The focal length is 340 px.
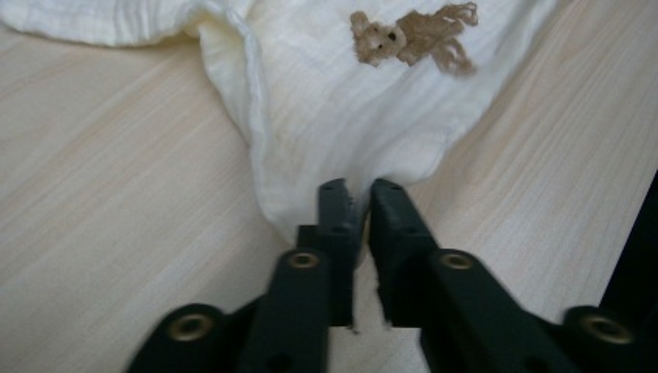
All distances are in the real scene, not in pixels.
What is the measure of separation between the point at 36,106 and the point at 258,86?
0.348 ft

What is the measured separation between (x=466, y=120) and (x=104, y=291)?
0.576 feet

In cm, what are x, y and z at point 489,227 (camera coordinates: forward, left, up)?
(15.2, -7.3, -1.9)

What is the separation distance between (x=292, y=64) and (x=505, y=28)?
126 mm

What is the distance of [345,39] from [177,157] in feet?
0.360

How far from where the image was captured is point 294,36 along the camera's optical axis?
0.187 metres

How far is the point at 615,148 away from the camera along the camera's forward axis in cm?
17.4

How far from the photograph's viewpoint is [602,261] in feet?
0.489

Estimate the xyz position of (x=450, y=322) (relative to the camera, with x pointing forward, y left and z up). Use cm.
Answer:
(5.9, -2.1, -2.4)

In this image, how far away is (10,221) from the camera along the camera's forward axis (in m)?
0.138

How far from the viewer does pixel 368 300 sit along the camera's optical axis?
13.6 centimetres

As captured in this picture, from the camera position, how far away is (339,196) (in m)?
0.101

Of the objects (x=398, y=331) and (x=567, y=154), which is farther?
(x=567, y=154)

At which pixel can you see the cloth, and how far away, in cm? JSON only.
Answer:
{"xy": [334, 117], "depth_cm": 16.7}

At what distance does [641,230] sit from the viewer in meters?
0.155

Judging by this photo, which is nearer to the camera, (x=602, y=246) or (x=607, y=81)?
(x=602, y=246)

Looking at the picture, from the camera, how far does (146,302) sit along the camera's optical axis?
13.1 cm

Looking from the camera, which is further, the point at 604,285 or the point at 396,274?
the point at 604,285
